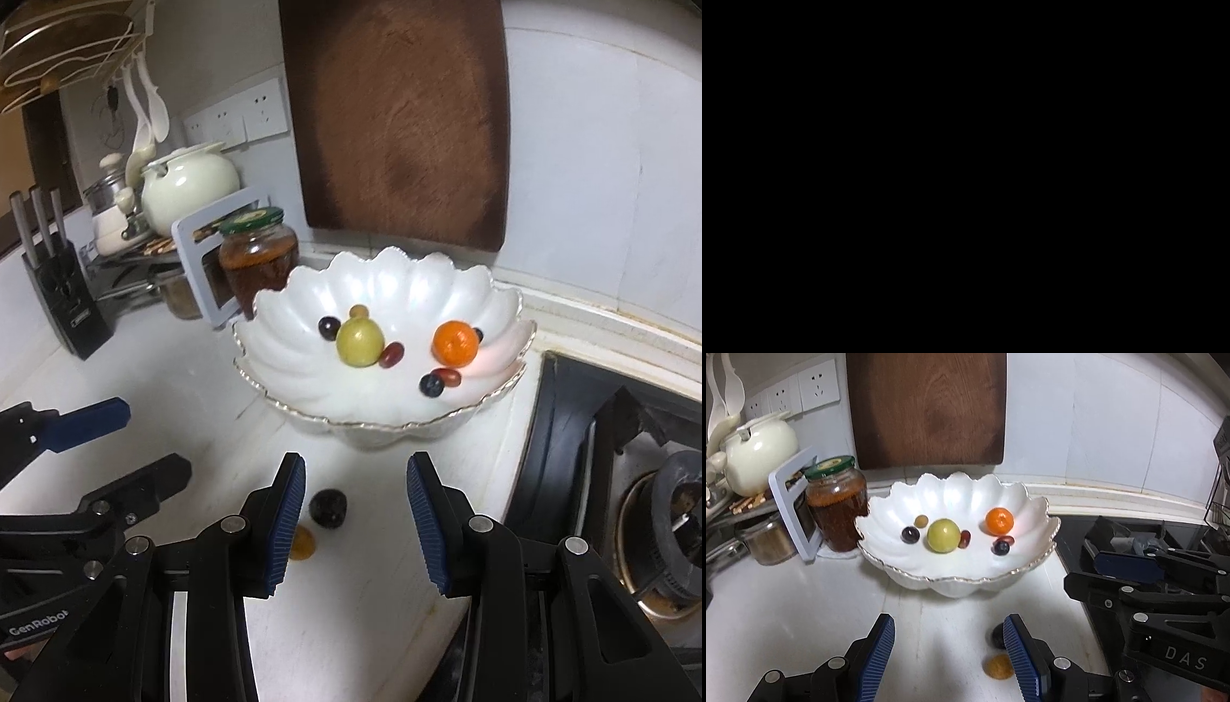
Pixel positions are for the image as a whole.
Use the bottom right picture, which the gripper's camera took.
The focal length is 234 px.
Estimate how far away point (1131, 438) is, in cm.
35.4
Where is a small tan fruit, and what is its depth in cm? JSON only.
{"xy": [998, 667], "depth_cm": 19.6}
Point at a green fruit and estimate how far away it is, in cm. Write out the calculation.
Position in the image: (943, 535)
Edges: (926, 535), (961, 535)
Span in pixels = 961 - 926 = 35 px
True span ≈ 4.8 cm
Distance from the camera = focal length * true span / span in pixels = 234 * 4.8 / 35 = 32.1 cm
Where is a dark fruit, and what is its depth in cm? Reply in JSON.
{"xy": [996, 637], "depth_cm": 22.4}
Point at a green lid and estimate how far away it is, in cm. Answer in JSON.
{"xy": [830, 467], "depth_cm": 28.7}
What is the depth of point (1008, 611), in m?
0.269
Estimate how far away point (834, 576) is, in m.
0.325
